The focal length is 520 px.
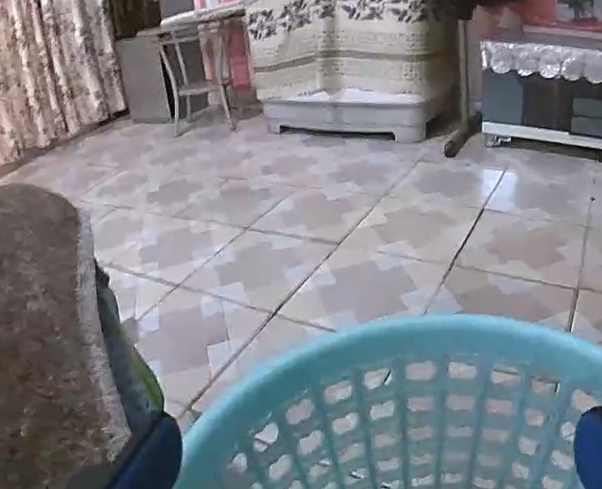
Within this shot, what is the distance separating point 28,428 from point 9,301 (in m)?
0.135

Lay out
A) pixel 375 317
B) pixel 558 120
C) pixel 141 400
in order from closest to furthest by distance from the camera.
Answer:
pixel 141 400, pixel 375 317, pixel 558 120

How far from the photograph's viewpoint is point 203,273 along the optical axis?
132.3 cm

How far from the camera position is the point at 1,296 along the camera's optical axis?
1.130 ft

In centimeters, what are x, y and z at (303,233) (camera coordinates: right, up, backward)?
(0.7, 3.1, -142.3)

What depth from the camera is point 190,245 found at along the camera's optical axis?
1.463m

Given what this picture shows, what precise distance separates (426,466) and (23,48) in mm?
2882

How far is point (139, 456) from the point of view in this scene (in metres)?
0.086

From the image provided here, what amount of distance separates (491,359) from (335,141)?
6.056ft

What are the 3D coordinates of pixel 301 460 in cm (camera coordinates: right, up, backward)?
(-0.2, -11.9, -26.7)

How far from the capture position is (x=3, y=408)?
9.82 inches

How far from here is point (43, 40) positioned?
244.2 cm

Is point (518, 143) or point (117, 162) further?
point (117, 162)

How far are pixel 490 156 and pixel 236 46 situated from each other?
4.821 feet

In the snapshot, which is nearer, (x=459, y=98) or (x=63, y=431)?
(x=63, y=431)

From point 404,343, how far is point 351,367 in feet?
0.101

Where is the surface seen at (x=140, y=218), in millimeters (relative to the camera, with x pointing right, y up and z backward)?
(-547, 91, -1690)

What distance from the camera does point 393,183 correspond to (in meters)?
1.628

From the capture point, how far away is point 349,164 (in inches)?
71.33

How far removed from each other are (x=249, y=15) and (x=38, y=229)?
5.959 ft

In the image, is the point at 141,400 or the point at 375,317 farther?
the point at 375,317

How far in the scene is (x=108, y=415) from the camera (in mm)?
269

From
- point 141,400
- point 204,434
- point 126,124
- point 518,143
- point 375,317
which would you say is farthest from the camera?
point 126,124
